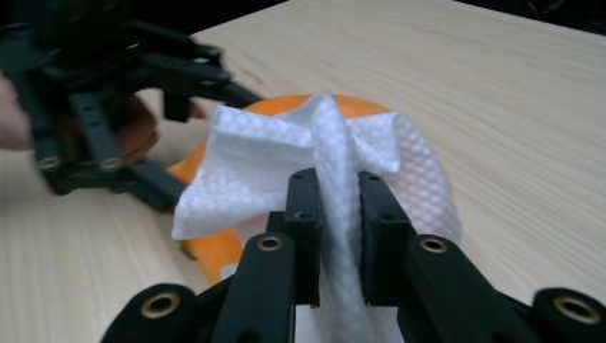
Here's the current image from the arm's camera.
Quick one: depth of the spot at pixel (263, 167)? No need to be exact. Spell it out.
eleven centimetres
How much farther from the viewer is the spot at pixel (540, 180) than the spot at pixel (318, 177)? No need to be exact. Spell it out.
thirteen centimetres
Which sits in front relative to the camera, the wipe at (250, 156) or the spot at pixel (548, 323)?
the spot at pixel (548, 323)
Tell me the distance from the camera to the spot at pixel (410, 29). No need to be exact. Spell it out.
forty-one centimetres
